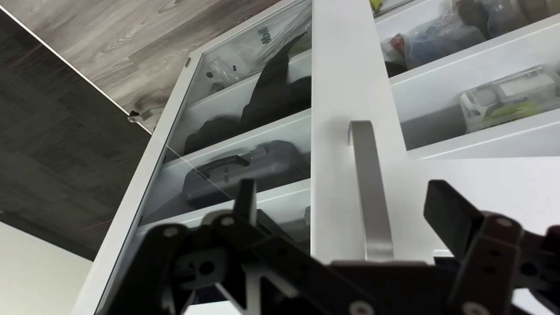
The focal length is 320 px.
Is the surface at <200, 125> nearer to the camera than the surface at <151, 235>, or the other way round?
surface at <151, 235>
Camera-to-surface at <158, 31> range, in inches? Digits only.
56.3
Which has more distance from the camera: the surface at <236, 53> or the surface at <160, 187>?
surface at <236, 53>
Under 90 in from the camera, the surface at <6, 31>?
Yes.
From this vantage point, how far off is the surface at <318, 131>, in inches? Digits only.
10.1
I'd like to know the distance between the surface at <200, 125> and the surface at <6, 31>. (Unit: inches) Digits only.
45.8
